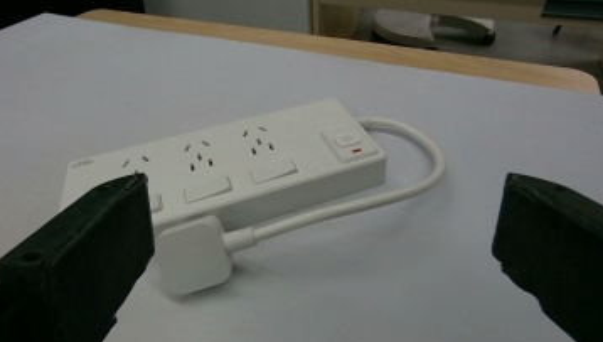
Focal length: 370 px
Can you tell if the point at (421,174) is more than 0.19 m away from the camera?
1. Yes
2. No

1.

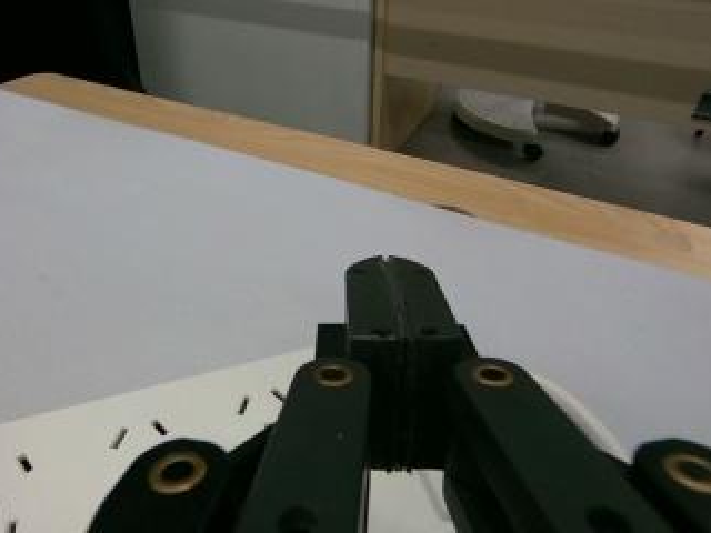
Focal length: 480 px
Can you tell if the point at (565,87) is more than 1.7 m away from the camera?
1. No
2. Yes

1.

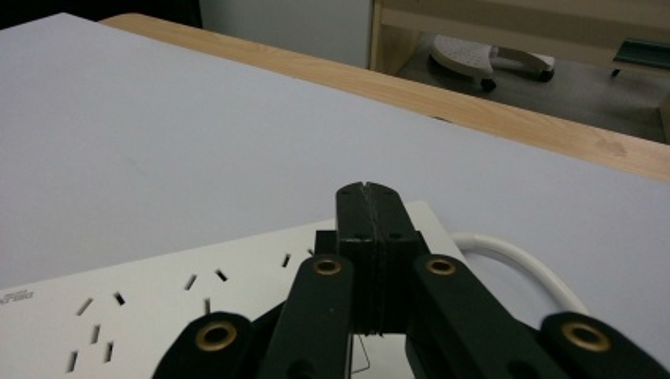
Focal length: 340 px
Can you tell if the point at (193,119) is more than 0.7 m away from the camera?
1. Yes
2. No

2.

